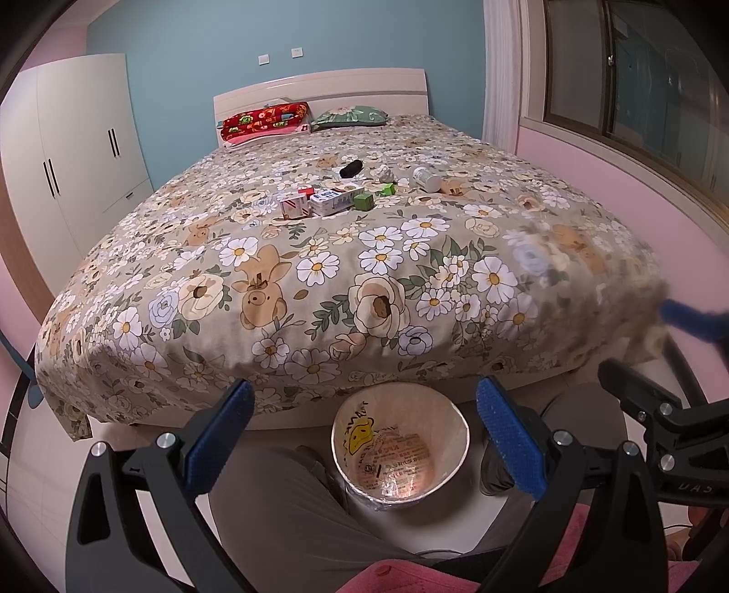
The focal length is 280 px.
* **green cube pixel:** x=363, y=201
* **the spot at x=141, y=295 z-depth:** 37.1 cm
